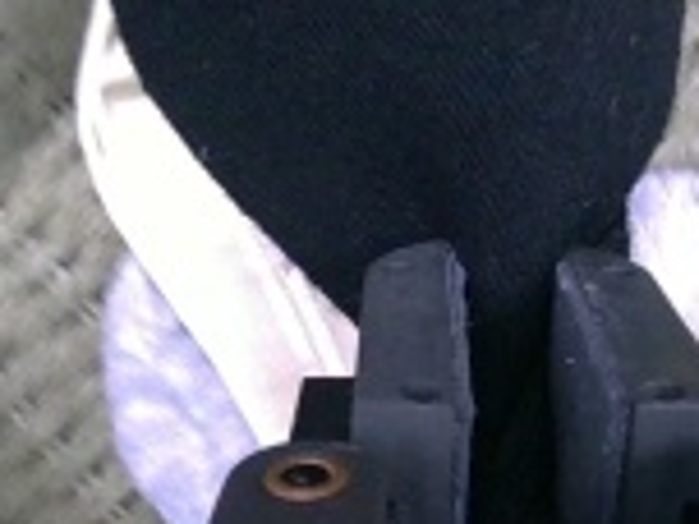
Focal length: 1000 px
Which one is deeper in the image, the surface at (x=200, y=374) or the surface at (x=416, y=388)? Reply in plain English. Out of the surface at (x=416, y=388) and the surface at (x=200, y=374), the one further from the camera is the surface at (x=200, y=374).
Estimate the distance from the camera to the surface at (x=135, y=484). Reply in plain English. The range from the camera to the surface at (x=135, y=484) is 8.3 inches.
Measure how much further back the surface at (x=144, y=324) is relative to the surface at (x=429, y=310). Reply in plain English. The additional distance from the camera to the surface at (x=144, y=324), beyond the surface at (x=429, y=310), is 3.7 inches.
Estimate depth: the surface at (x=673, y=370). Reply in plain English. The surface at (x=673, y=370) sits 3.3 inches from the camera.
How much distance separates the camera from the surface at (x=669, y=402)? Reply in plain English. The estimated depth of the surface at (x=669, y=402) from the camera is 3.1 inches.
